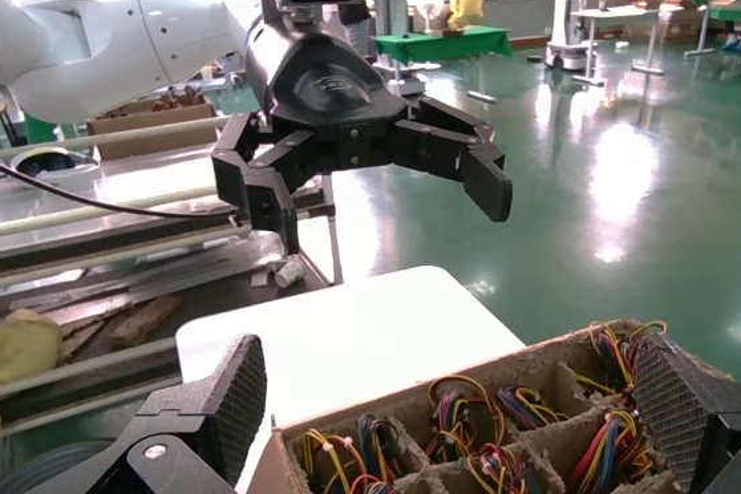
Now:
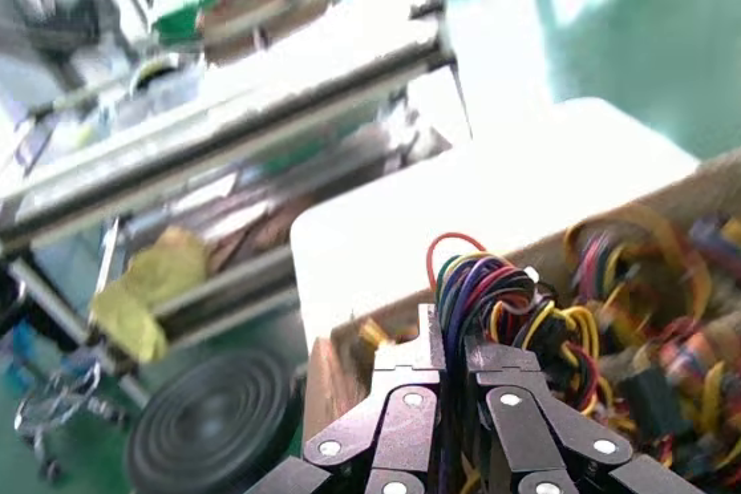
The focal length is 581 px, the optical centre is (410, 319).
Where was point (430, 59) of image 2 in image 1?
[313, 207]
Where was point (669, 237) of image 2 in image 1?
[488, 394]
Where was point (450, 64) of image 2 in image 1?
[329, 211]
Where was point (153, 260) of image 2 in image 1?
[1, 339]
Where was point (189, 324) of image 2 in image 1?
[29, 409]
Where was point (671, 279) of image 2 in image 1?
[487, 417]
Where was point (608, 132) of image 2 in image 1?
[449, 294]
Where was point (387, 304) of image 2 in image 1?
[318, 419]
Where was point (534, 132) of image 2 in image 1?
[393, 284]
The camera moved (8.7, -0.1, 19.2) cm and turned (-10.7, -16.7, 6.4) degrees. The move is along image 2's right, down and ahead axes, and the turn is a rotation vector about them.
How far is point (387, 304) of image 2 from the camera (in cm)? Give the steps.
In image 1: (318, 419)
Lens distortion: small
Without the rotation = (318, 419) rotated by (10.7, 16.7, -6.4) degrees = (494, 309)
Disparity in x = 494 - 387 = 107 px
Pixels from centre = 494 - 410 = 84 px
Depth = (focal length · move right - pixels from centre · move ahead) / disparity = (581 · 8.7 - 84 · 19.2) / 107 = (5054.7 - 1612.8) / 107 = 3441.9 / 107 = 32.2 cm
